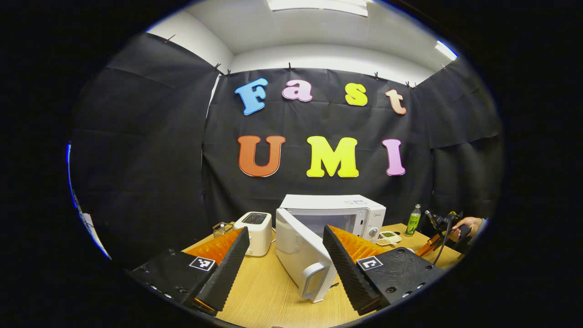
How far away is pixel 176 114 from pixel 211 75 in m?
0.474

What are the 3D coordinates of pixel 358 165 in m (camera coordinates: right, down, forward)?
(0.417, -0.011, 0.813)

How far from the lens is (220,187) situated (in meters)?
0.859

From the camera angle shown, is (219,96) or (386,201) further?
(219,96)

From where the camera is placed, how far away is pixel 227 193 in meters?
0.853

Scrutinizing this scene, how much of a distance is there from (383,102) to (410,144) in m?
0.392

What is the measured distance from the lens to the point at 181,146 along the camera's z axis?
0.667 meters

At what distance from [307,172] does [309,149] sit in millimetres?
155

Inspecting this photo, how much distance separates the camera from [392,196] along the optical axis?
756 millimetres

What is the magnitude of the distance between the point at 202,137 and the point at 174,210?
562mm

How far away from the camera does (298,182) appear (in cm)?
84.9

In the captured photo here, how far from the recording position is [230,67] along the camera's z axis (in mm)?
920

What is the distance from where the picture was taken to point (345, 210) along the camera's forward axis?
0.457 meters

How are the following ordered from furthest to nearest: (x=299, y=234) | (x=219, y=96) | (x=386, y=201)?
1. (x=219, y=96)
2. (x=386, y=201)
3. (x=299, y=234)

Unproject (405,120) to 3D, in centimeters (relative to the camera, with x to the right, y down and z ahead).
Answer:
(84.8, -39.1, 75.7)

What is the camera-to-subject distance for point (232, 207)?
868 millimetres

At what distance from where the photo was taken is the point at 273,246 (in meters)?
0.550

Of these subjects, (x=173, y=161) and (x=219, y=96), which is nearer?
(x=173, y=161)

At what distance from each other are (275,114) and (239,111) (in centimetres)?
25.2

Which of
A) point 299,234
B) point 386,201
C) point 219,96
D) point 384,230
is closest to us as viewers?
point 299,234

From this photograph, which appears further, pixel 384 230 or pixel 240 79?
pixel 240 79

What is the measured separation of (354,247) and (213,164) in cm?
92.0

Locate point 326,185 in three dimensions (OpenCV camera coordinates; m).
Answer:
(0.217, 0.120, 0.832)
